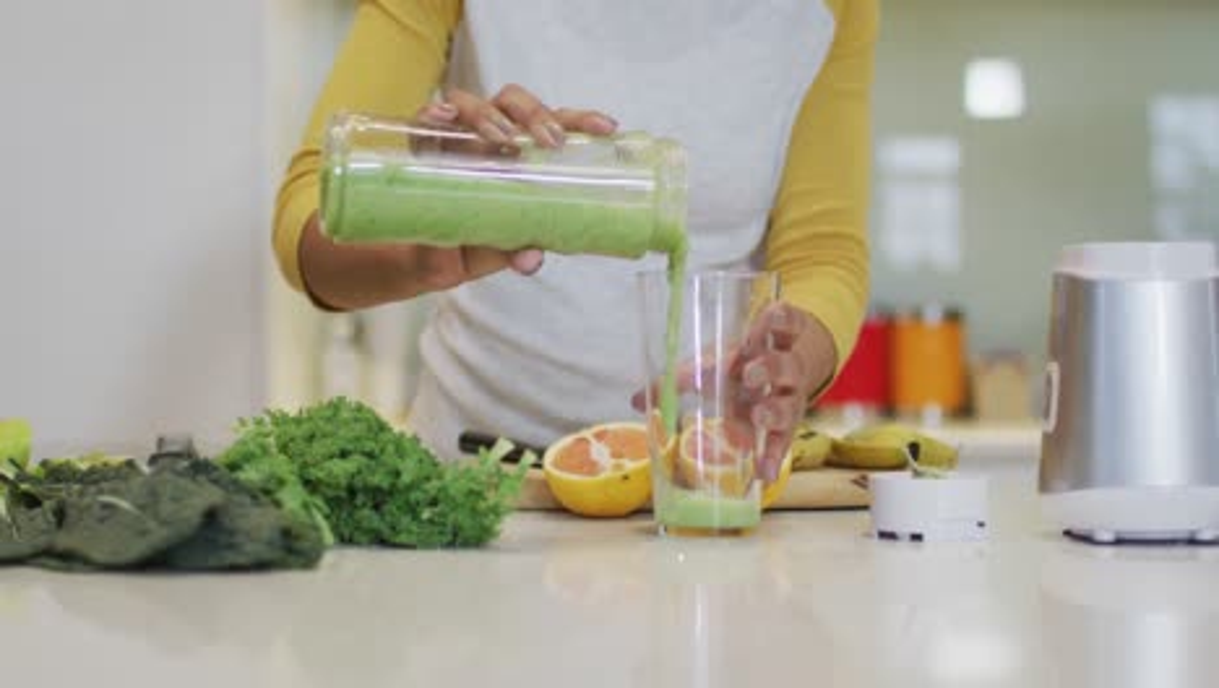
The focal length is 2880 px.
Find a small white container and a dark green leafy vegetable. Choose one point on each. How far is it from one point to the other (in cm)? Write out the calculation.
Small white container: at (928, 506), depth ≈ 169.5 cm
Dark green leafy vegetable: at (371, 478), depth ≈ 160.1 cm
Offset across the image ≈ 32.1 cm
Depth offset = 169.5 - 160.1 = 9.4 cm
Straight-line distance = √(offset across the image² + depth offset²) = √(32.1² + 9.4²) = 33.4 cm
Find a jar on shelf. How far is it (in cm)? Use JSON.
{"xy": [928, 363], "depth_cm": 362.4}
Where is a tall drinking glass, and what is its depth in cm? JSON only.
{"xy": [701, 400], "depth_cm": 166.8}
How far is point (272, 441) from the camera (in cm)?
162.2
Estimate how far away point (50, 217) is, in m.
2.931
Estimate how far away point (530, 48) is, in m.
2.190
